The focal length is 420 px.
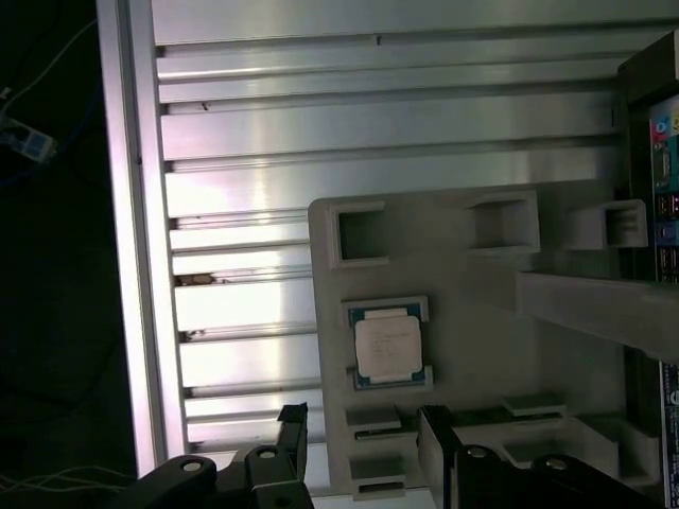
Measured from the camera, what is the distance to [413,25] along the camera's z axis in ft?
0.95

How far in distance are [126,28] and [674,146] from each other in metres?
0.37

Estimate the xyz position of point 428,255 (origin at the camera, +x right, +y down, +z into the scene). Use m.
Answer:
(0.061, -0.003, 0.289)

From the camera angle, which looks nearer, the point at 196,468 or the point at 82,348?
the point at 196,468

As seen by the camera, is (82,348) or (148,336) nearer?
(148,336)

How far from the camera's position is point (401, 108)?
29.1 centimetres

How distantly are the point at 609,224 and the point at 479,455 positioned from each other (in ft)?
0.76

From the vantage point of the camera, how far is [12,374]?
1.07 m

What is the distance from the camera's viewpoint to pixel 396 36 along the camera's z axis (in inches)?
11.46

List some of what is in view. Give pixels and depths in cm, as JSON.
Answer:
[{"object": "slatted worktop", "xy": [318, 138], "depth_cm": 29.0}, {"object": "cpu", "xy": [388, 348], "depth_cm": 27.6}, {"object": "grey tray", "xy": [477, 308], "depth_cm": 29.2}]

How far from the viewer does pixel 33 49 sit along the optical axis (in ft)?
3.45

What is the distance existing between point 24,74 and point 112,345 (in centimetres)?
72.1

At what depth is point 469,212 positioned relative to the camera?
11.38 inches

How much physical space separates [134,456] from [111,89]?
110.5 cm

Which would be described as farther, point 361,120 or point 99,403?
point 99,403

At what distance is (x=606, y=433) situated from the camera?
27.6cm

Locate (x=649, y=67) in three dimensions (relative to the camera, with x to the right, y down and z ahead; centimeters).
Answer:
(19.4, -12.0, 25.9)

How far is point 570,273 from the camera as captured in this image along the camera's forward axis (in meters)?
0.29
